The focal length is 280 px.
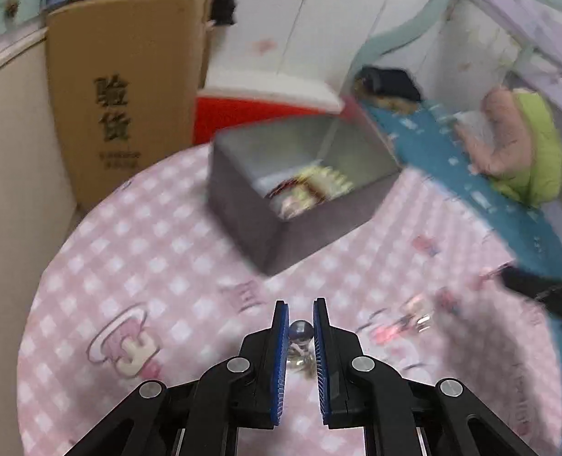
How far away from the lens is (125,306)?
0.556ft

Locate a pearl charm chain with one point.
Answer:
[301,331]

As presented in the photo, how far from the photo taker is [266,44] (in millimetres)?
1217

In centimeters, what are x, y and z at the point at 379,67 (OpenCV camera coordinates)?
(50.5, -85.8, 126.2)

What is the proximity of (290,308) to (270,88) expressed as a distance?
1.19 meters

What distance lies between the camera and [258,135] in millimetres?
226

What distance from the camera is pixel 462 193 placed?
97.1cm

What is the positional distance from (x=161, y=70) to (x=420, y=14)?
136.8 centimetres

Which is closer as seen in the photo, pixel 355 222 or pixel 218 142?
pixel 218 142

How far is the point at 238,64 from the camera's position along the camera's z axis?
1284 mm

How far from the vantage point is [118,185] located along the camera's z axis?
2.906 feet

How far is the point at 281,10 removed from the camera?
107.8 cm

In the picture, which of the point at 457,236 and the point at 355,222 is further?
the point at 457,236

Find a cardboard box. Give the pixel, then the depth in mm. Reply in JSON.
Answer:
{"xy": [121, 76], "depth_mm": 598}

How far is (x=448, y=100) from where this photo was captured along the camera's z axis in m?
1.54

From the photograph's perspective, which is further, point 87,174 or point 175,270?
point 87,174

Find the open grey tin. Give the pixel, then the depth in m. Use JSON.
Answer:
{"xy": [304, 195], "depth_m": 0.268}

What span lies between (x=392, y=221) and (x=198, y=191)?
20.1 centimetres

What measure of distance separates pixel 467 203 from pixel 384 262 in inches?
37.18

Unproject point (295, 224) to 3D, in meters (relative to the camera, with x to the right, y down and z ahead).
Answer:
(0.009, -0.002, 0.170)

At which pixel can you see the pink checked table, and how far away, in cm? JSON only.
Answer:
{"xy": [157, 240], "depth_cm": 21.0}
